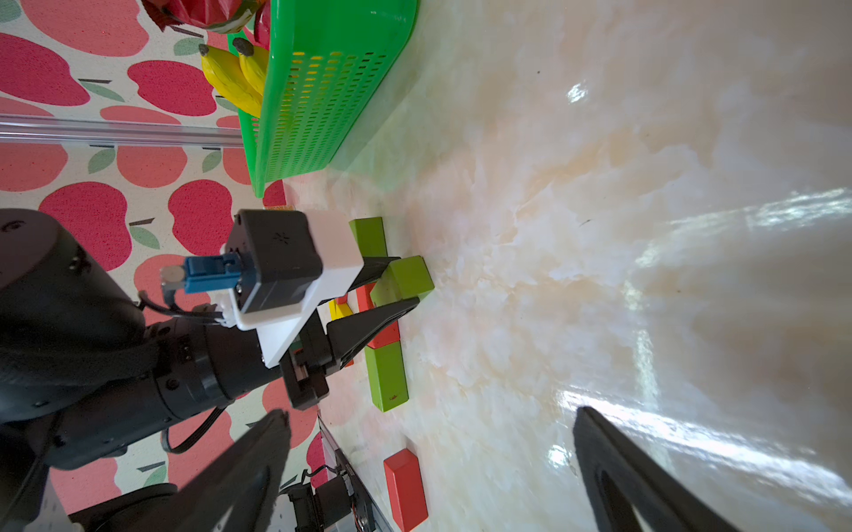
[request] aligned with the held green block at (x=408, y=276) within 14 millimetres? True or false?
[reply] false
[request] For this image, determine the depth of the held green block at (x=408, y=276). I need it in mm.
[reply] 238 millimetres
